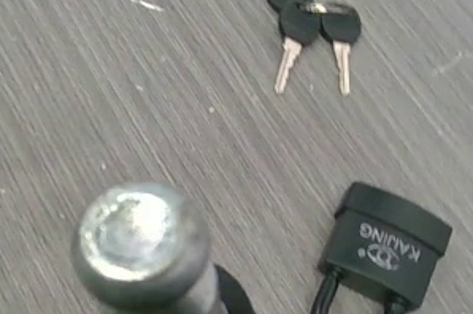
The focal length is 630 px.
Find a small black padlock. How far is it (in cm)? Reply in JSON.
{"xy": [386, 248], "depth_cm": 30.4}
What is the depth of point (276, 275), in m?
0.320
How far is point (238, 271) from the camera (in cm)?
31.8
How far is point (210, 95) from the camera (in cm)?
35.6
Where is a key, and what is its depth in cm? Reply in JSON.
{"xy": [297, 22], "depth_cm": 37.3}
